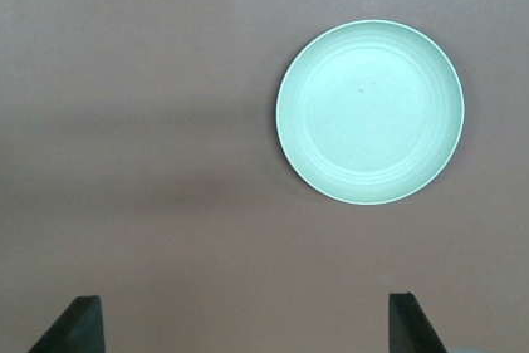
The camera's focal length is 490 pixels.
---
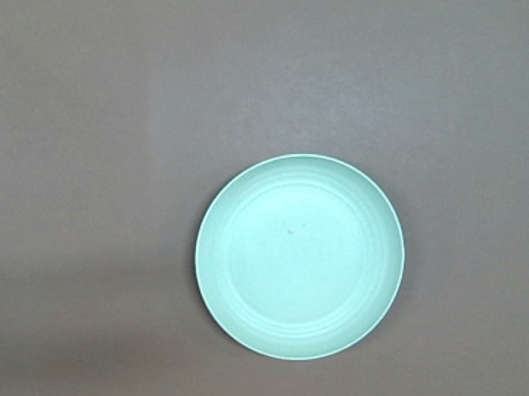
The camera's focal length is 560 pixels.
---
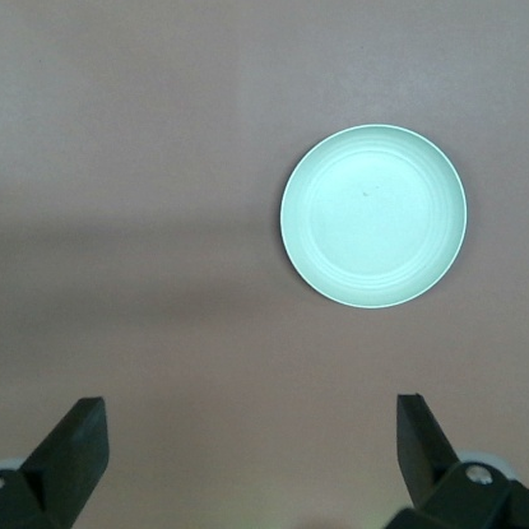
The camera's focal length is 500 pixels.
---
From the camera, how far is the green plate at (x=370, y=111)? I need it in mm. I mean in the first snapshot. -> 595
